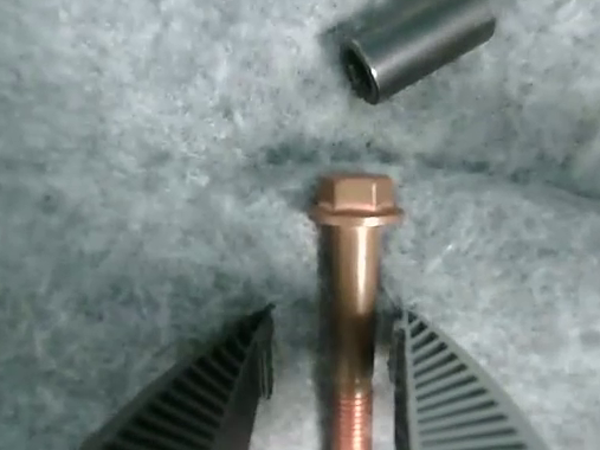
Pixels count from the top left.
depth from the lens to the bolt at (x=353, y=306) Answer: About 4.7in
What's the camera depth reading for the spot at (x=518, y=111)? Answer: About 5.1in
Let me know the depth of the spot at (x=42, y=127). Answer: About 5.0in
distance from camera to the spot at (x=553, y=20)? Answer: About 5.2in
